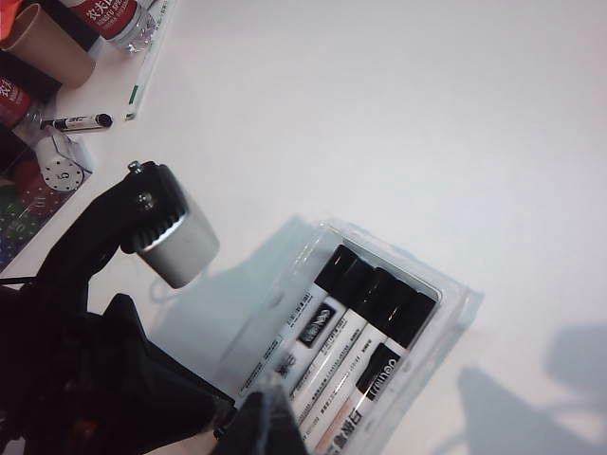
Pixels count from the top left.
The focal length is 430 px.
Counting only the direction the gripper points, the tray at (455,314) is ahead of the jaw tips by 11 cm.
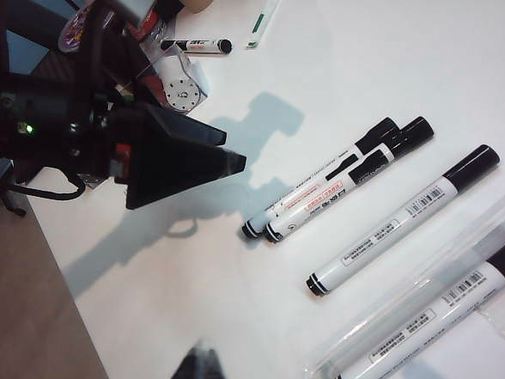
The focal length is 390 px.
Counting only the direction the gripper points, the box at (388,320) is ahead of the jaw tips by 11 cm.
